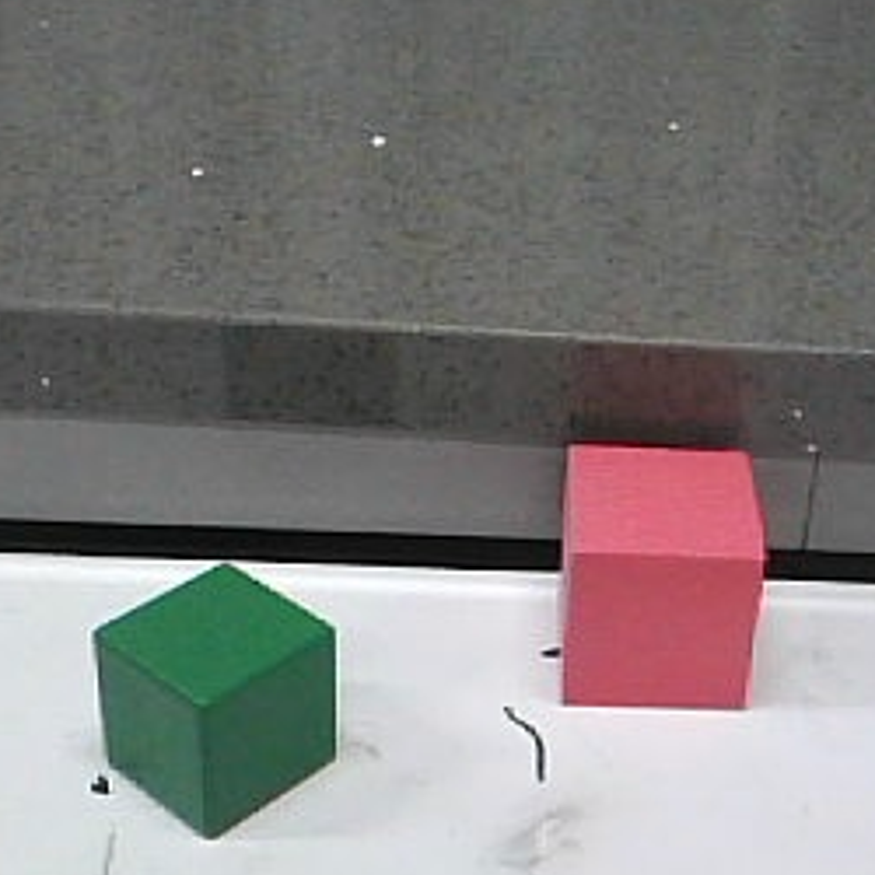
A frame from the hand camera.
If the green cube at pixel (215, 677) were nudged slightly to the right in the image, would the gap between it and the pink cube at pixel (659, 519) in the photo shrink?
Yes
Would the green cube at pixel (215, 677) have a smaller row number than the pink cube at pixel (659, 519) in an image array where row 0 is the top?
No
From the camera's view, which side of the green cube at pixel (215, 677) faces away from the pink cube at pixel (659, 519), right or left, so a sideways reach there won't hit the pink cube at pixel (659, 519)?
Left
